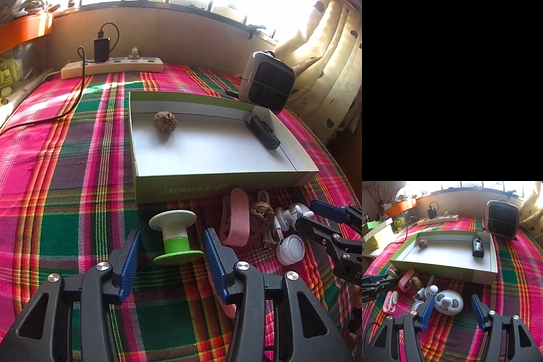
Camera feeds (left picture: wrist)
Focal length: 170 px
Which is the closer of the two, the walnut at <165, 121> or the black battery at <263, 132>?
the walnut
Which of these two is further from the camera: the pink case at <237, 220>, the charger at <101, 49>?
the charger
In three-dimensional space, how far apart are the spot at <200, 182> and the black battery at <263, 132>?
171 mm
Which is at a greater distance from the camera, the small grey heater at <268, 82> or the spot at <211, 159>?
the small grey heater at <268, 82>
